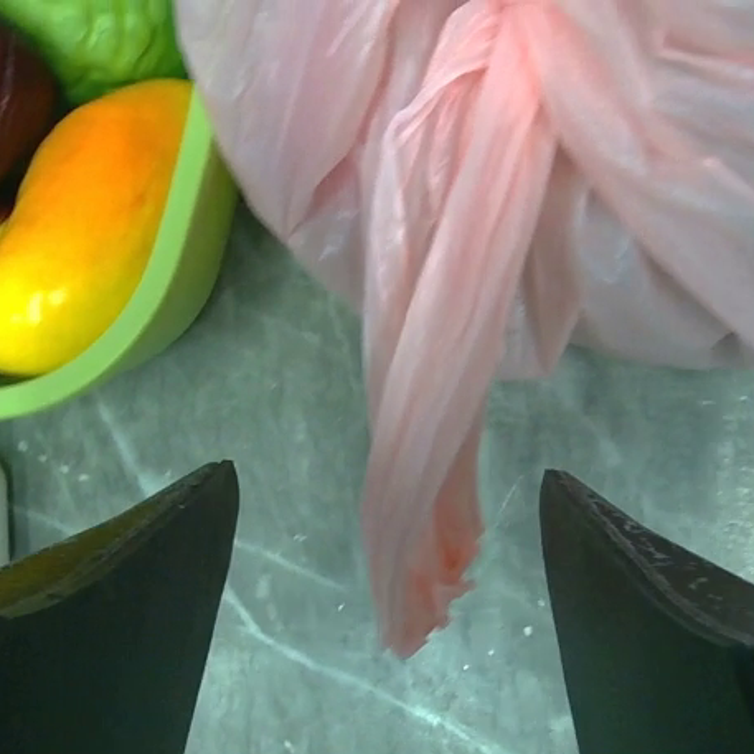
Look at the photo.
### To move the green fruit near (106,40) farther from the frame's centre, would a left or right pan of the camera help?
Right

### If a rail moved the gripper sideways until it reached the mango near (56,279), would it carry the gripper left or right in the camera image?
Left

### Suppose the image is a map with north at the top. Is the green fruit near (106,40) north of the mango?
Yes

### Which side edge of the image, left or right, would the mango reach if pushed sideways along the longest route out?
Right

